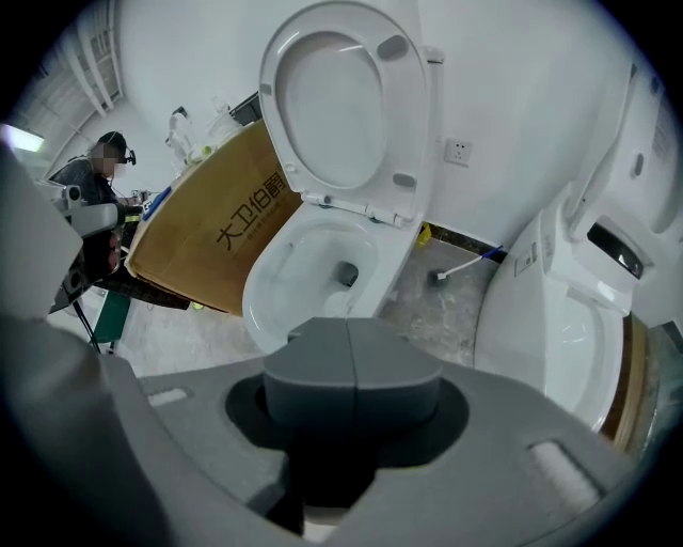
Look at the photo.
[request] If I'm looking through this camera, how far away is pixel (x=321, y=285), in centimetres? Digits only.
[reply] 56.4
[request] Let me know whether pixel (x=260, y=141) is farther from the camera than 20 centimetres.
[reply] Yes.
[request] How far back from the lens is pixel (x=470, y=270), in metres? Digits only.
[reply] 0.644
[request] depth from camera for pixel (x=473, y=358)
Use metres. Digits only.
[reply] 0.493
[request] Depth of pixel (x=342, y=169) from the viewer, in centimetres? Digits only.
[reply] 32.2
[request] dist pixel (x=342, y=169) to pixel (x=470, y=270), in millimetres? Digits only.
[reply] 715
